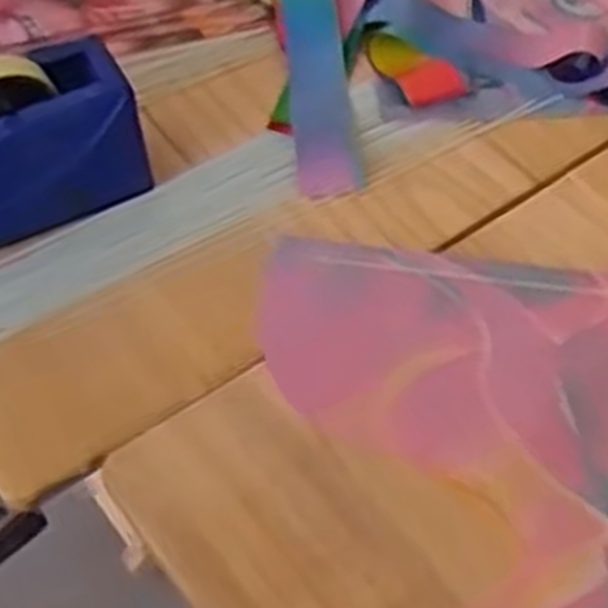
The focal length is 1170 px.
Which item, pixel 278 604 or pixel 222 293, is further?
pixel 222 293

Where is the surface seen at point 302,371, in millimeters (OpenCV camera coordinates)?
(-1, 41, 723)

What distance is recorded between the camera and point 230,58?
35.09 inches

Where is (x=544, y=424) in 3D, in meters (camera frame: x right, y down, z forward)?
(0.143, 0.072, 0.699)

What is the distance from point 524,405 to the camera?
70.6 centimetres

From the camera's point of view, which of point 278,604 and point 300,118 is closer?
point 278,604

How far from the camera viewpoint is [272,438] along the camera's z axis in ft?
2.285

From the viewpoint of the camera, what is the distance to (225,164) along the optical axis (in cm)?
82.0

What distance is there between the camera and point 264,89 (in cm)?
87.1

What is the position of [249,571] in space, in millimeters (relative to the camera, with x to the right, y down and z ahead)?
(-30, 148, 653)

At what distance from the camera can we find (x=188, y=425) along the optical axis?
27.73 inches

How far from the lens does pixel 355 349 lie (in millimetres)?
731

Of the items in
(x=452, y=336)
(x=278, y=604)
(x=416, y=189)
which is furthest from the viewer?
(x=416, y=189)

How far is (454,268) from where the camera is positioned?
0.771 metres

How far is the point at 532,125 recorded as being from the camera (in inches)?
33.15

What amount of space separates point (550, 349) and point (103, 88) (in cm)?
32.3

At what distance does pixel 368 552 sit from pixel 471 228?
245 millimetres

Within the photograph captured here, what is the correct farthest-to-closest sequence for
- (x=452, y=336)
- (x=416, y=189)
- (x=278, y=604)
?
(x=416, y=189) → (x=452, y=336) → (x=278, y=604)

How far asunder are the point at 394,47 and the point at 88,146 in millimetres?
265

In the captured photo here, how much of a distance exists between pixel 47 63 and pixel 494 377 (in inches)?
13.65

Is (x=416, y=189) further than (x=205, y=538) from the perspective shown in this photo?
Yes

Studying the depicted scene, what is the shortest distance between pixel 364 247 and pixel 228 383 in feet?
0.448

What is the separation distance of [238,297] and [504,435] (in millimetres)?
188
